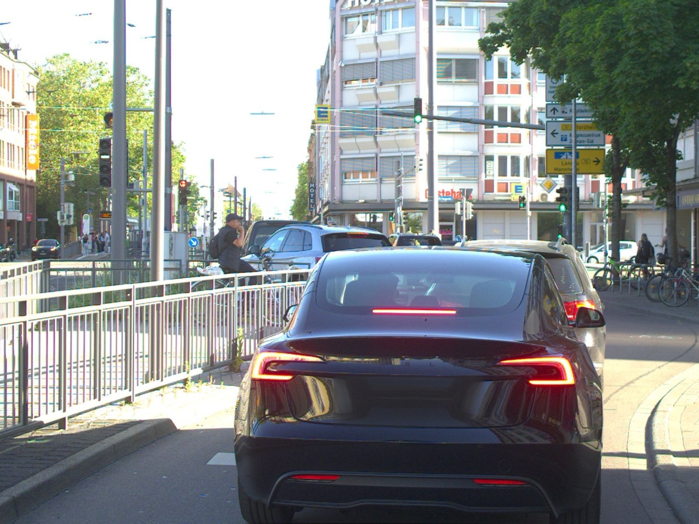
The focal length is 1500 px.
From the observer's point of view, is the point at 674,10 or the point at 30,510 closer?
the point at 30,510

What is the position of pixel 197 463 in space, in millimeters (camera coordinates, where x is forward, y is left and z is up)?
(9867, 1002, -1319)

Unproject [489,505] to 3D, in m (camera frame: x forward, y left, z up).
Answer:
(6.78, -0.63, -1.09)

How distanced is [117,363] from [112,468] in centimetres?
184

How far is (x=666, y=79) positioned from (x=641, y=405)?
1556 cm

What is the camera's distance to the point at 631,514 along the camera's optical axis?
834cm

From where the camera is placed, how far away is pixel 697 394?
14394 mm

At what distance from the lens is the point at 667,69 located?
1094 inches

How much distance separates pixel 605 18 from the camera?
1179 inches

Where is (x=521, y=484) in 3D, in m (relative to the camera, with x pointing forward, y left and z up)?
(6.79, -0.78, -1.01)

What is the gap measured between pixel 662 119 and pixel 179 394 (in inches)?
867

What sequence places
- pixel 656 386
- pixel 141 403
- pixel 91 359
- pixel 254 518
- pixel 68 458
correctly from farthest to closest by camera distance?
pixel 656 386
pixel 141 403
pixel 91 359
pixel 68 458
pixel 254 518

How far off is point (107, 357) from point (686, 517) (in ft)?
14.9

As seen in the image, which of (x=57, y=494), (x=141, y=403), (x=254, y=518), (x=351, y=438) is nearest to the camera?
(x=351, y=438)

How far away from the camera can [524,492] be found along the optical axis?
6.80 metres

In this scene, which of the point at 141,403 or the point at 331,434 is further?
the point at 141,403

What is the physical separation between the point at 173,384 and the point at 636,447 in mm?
3883

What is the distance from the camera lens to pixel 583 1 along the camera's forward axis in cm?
3464

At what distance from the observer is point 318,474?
6909 millimetres

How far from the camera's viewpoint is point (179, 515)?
820 centimetres

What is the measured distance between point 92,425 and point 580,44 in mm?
24880

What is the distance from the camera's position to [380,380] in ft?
22.6

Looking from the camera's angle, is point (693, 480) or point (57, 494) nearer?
point (57, 494)
